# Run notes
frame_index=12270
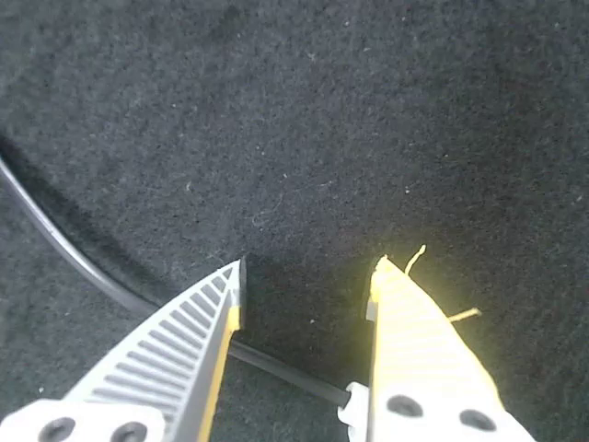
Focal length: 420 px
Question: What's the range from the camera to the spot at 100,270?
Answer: 12.6 cm

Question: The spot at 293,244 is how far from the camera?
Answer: 12.9 cm

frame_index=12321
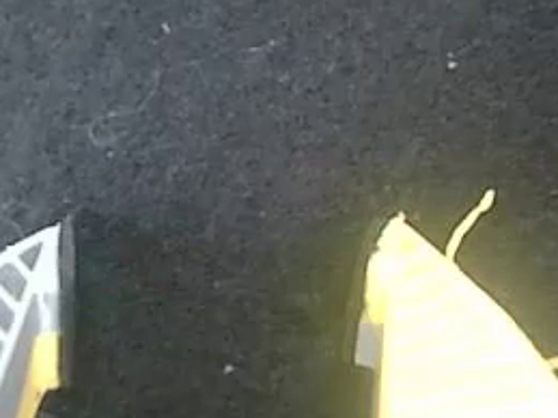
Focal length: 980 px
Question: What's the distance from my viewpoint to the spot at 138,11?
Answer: 12.4 cm

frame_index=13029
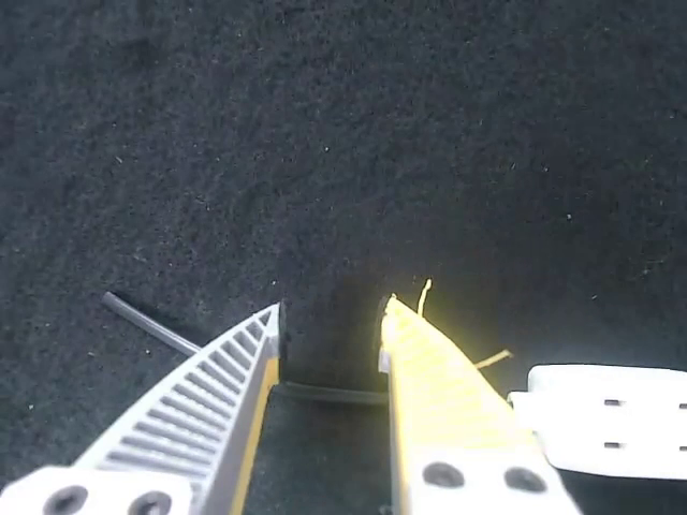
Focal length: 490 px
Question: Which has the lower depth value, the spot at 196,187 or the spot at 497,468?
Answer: The spot at 497,468

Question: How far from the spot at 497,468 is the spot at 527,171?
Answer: 11.6 cm

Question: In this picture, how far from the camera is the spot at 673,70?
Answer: 17.2 cm

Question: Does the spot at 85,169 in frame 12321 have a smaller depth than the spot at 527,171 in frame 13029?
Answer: Yes

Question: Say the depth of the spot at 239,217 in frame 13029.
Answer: 15.4 cm

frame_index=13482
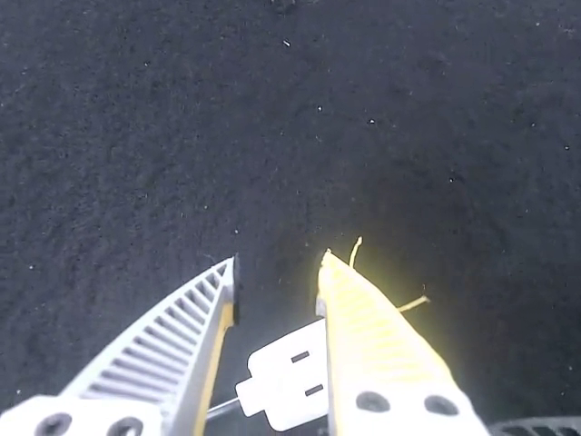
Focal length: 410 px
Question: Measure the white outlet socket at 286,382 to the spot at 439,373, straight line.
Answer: 7.5 cm

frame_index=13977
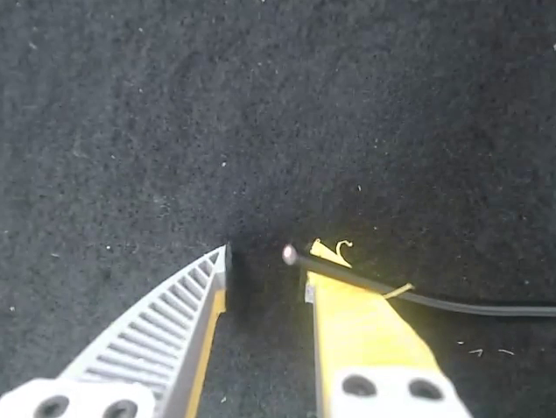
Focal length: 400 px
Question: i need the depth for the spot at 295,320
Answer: 12.3 cm

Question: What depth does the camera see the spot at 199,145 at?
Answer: 11.5 cm

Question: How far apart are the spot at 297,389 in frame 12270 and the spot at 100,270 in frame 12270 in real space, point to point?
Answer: 7.2 cm

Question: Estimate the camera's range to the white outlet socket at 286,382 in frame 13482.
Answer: 14.3 cm

